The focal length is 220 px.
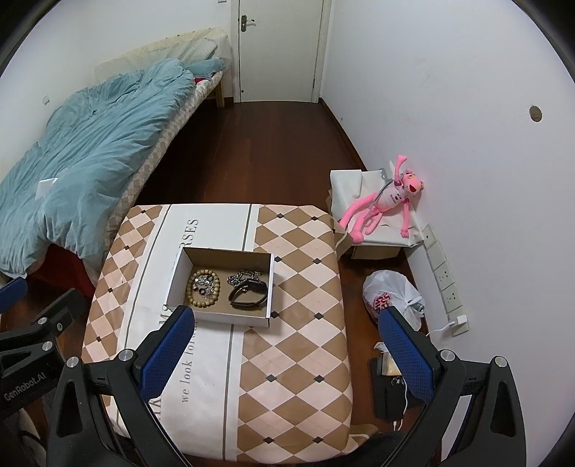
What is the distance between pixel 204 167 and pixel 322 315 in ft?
4.29

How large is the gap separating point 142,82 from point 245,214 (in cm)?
168.2

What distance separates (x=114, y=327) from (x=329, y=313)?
18.00 inches

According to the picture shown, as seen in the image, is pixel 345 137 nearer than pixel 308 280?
No

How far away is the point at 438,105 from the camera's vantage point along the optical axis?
55.8 centimetres

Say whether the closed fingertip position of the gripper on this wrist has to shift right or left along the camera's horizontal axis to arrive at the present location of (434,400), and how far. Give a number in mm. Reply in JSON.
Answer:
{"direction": "right", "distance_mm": 45}

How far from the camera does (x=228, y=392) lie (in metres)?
0.31

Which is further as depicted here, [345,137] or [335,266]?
[345,137]

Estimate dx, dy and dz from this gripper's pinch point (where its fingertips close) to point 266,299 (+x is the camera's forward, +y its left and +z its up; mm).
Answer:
(278, 38, -67)

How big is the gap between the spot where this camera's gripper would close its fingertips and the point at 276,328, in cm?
28.4

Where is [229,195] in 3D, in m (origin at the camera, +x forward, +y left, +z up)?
(1.220, 0.324, 0.275)

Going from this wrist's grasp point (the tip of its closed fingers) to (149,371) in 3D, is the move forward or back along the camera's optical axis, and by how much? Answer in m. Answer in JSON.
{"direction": "back", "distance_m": 0.069}

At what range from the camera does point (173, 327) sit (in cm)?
8.6

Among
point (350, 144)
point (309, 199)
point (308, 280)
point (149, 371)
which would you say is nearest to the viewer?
point (149, 371)

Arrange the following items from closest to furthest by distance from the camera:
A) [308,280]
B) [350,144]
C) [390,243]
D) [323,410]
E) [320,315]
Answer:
[323,410]
[320,315]
[308,280]
[390,243]
[350,144]

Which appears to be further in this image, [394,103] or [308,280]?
[394,103]

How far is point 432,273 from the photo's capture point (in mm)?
732

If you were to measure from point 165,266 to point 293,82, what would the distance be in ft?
7.66

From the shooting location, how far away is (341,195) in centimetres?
95.7

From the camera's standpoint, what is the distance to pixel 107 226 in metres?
0.50

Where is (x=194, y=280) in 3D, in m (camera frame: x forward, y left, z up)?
(0.425, 0.187, -0.075)

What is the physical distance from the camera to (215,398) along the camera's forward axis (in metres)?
0.30

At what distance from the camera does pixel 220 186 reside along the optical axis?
126.0cm

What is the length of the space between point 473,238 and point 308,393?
65.3 centimetres

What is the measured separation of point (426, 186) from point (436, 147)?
16.9cm

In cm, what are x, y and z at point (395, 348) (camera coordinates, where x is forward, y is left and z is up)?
(8.7, -5.2, -4.9)

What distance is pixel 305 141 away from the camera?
1.60 meters
